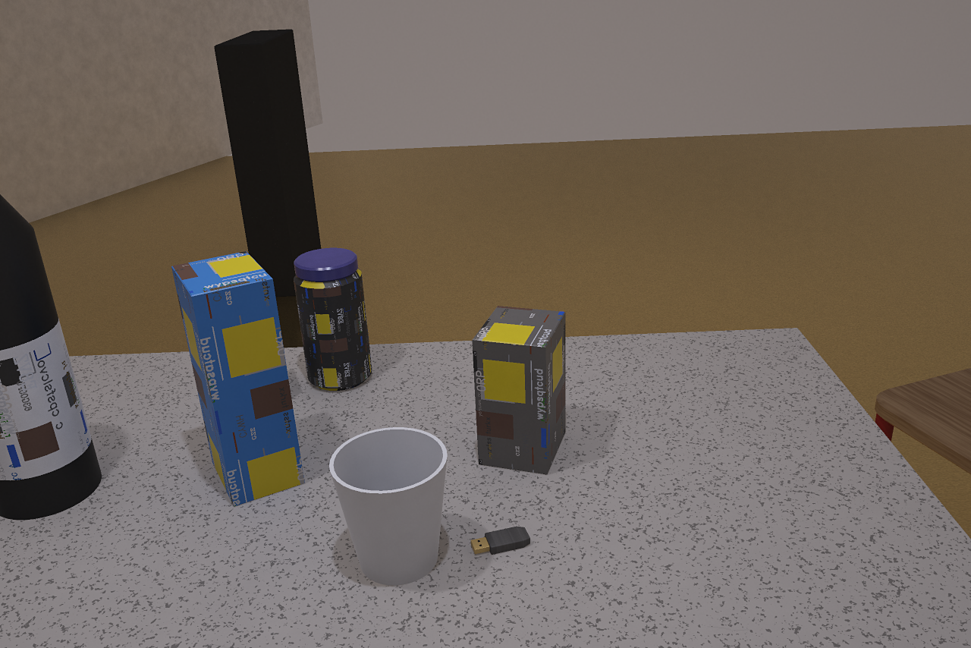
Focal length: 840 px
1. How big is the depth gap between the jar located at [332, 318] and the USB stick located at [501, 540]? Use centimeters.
20.3
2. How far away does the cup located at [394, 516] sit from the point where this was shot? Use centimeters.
57.5
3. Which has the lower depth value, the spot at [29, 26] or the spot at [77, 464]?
spot at [77, 464]
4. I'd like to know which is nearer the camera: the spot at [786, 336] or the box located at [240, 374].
box located at [240, 374]
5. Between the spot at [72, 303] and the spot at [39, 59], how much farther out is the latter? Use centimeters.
90.0
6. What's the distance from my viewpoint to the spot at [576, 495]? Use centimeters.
70.2
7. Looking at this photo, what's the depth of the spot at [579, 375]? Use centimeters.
89.3
